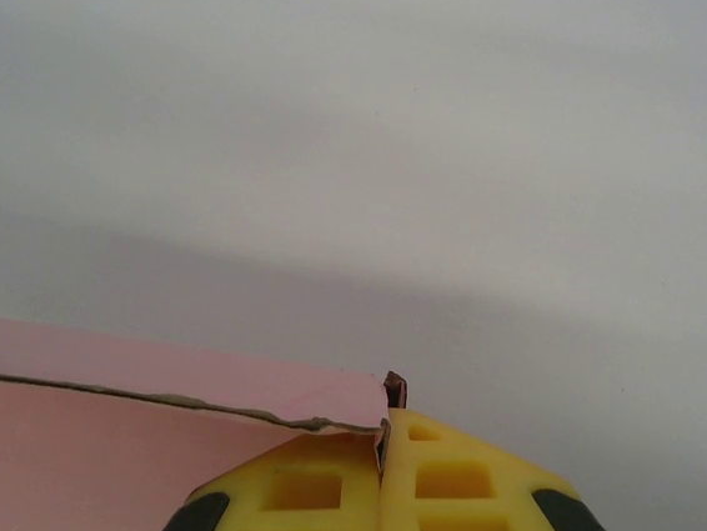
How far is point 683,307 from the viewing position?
0.690ft

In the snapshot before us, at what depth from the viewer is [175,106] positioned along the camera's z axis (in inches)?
10.86

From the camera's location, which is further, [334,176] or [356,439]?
[334,176]

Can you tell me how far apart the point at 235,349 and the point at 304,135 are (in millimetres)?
121

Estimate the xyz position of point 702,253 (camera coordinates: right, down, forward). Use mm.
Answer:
(165, -6, 223)

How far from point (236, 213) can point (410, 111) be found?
11.1 centimetres

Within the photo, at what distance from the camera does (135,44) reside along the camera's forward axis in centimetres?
30.2

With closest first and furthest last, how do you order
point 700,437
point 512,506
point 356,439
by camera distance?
1. point 512,506
2. point 356,439
3. point 700,437

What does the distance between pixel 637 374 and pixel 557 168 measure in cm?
10.9

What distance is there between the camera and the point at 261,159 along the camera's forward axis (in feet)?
0.84

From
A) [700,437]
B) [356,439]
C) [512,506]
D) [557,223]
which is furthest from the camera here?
[557,223]

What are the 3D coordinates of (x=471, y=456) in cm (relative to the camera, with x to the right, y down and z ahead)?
(1.8, 2.9, 7.3)

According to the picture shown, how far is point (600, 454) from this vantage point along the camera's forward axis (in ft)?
0.60

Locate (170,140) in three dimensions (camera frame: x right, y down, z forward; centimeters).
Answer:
(-9.8, -6.7, 26.4)

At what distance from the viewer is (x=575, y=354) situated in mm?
202

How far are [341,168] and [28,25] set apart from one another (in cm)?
23.4

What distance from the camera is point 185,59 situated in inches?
11.60

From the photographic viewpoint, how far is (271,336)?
210 millimetres

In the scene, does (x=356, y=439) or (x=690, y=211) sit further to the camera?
(x=690, y=211)

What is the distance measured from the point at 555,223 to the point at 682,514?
0.13 metres

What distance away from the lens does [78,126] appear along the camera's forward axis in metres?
0.27

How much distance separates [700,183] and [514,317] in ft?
0.43

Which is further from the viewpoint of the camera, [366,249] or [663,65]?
[663,65]
